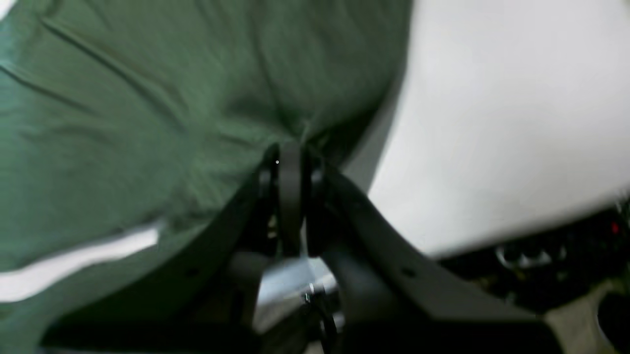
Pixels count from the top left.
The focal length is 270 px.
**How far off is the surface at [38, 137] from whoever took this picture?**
32 cm

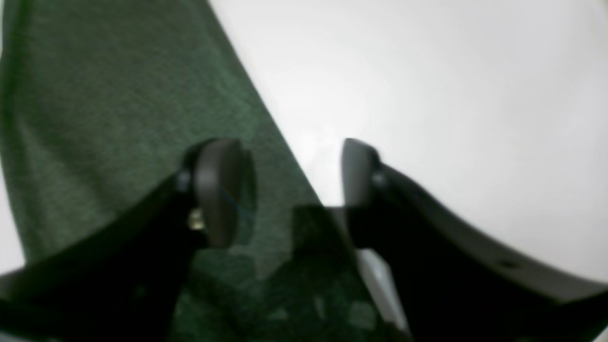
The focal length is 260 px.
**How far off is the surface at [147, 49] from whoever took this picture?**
13 cm

